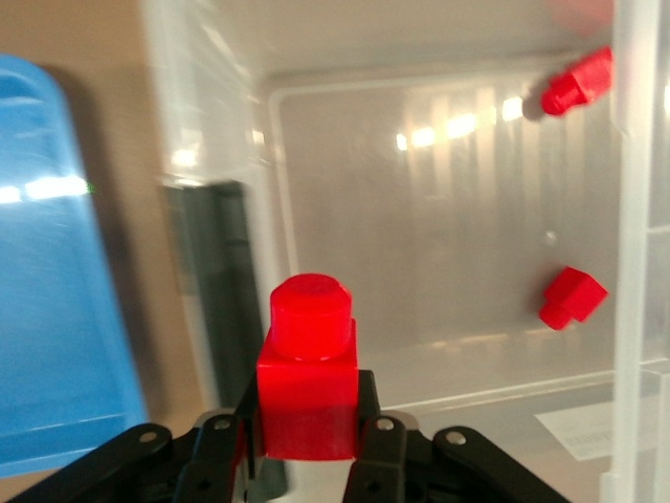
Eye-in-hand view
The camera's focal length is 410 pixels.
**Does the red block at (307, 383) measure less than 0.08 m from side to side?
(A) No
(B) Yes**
(B) Yes

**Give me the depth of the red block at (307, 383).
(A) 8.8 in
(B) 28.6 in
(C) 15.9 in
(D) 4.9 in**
(D) 4.9 in

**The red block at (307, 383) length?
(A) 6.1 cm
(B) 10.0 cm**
(A) 6.1 cm

